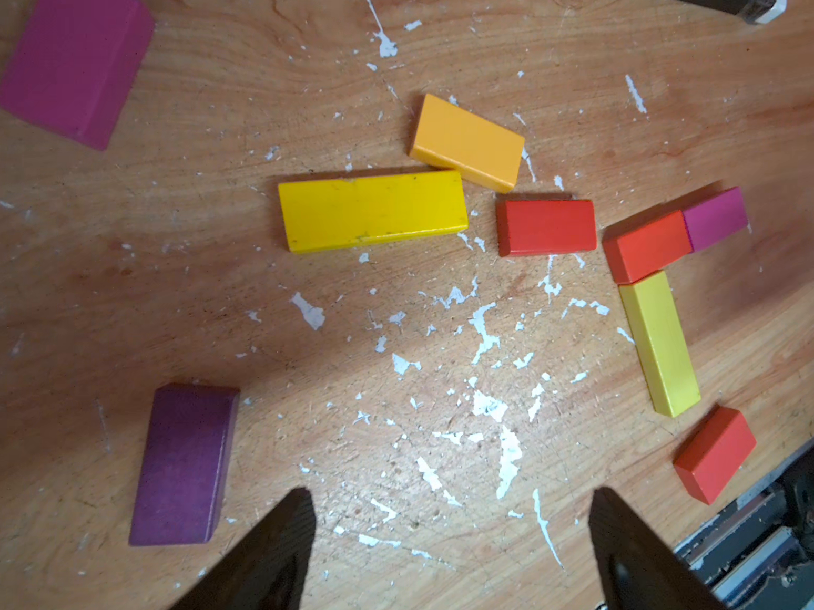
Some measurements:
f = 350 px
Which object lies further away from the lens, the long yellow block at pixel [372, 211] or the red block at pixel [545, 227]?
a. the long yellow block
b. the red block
b.
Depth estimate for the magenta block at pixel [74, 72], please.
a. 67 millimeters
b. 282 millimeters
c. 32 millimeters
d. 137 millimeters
d.
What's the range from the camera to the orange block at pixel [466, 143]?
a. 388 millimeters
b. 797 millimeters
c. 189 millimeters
c.
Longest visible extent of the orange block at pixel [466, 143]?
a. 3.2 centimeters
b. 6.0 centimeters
b.
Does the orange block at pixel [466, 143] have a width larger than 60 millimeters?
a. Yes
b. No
b.
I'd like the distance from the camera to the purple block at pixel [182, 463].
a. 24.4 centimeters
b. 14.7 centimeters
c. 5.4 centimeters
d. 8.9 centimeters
b.
